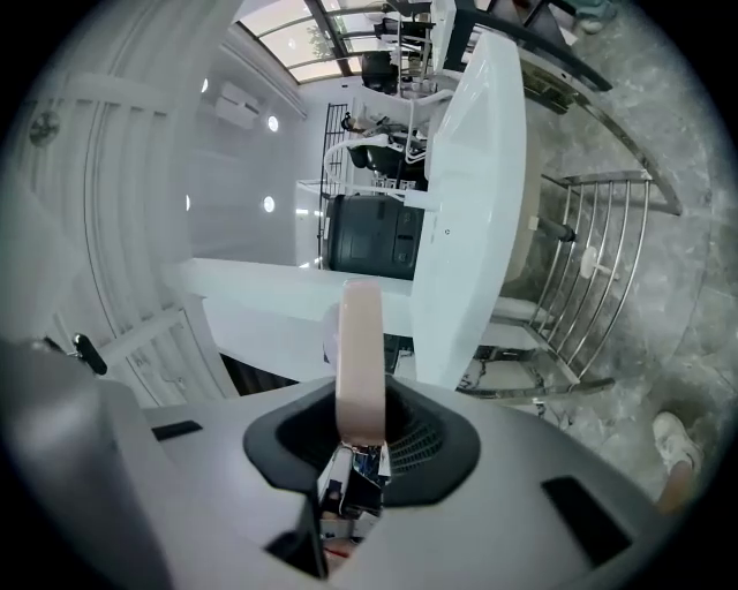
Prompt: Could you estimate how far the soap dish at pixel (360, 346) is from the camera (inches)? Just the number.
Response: 3.6

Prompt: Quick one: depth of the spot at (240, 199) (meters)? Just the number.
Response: 4.001

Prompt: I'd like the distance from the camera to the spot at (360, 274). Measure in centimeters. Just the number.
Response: 101.5

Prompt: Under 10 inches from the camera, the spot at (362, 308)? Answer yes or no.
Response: Yes

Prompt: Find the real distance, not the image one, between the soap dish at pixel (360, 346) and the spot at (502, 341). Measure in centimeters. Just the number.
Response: 95.9

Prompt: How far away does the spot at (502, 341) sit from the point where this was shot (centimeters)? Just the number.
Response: 73.5

